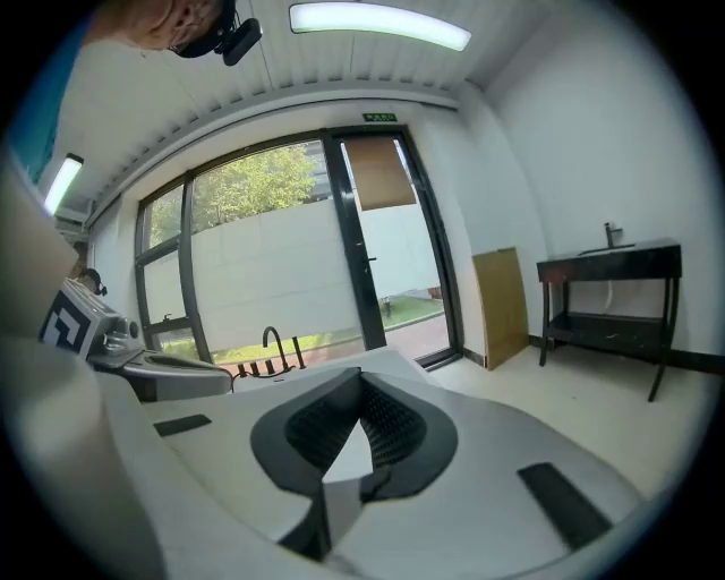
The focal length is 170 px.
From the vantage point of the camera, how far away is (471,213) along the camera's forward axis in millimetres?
1303

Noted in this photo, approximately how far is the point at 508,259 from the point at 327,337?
6.109 ft

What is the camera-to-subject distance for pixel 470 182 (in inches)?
51.58

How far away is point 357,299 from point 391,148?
65.70 inches

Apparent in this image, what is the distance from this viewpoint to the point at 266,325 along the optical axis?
1.456 m

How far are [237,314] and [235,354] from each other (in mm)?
409

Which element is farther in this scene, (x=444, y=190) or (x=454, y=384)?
(x=444, y=190)

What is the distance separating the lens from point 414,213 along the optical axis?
1.608 meters

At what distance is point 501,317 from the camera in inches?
50.26

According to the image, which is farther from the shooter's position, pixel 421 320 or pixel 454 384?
pixel 421 320

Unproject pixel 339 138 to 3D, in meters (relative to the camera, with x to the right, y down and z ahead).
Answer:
(-0.213, -1.579, 1.493)

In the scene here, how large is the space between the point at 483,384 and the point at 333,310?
144.2 centimetres

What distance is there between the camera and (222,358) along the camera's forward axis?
1.389m

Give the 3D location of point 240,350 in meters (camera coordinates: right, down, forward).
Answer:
(-1.157, 0.632, 1.418)

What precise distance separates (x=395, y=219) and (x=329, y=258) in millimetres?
753

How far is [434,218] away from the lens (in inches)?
62.70

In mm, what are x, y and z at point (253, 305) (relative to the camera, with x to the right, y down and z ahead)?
(-986, 180, 1439)

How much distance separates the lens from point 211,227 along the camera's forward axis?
1.370 metres

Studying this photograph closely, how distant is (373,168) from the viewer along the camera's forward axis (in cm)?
154.0

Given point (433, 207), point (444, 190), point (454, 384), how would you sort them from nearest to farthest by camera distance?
point (454, 384), point (444, 190), point (433, 207)

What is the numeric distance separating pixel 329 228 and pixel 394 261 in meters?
0.685

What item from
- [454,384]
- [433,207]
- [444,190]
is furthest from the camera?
[433,207]
